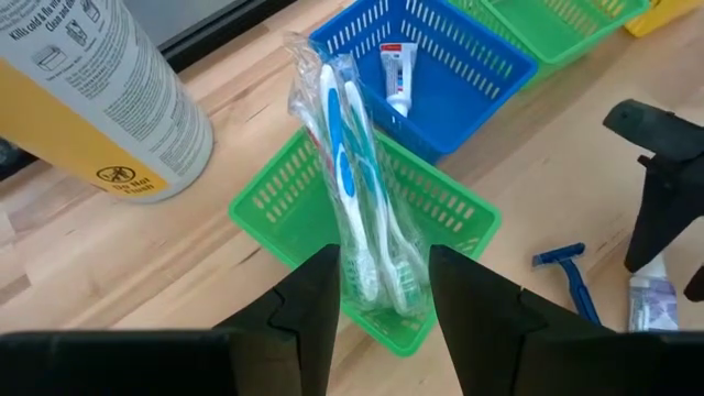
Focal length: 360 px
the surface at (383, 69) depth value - 0.336 metres
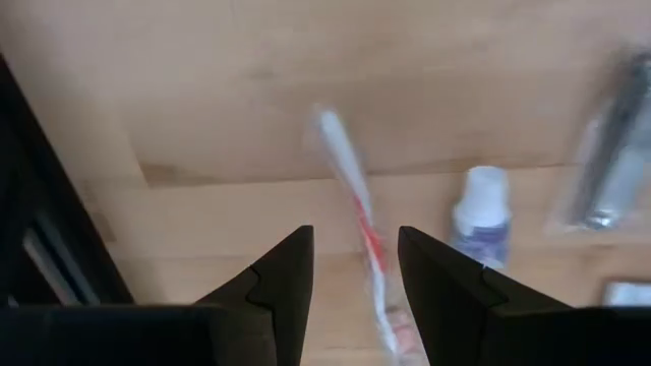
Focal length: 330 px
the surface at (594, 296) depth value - 0.184 metres
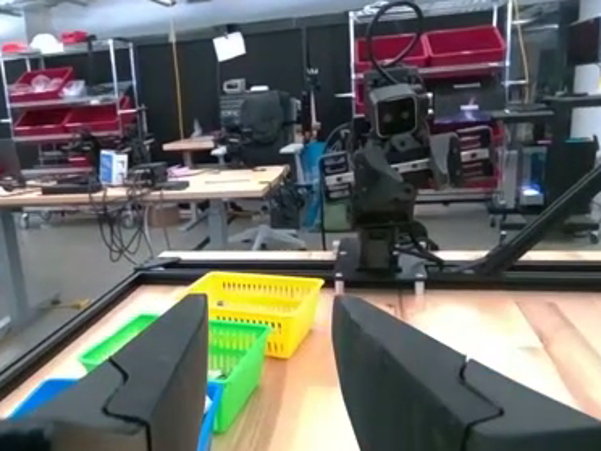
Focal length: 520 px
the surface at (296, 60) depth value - 4.601 metres
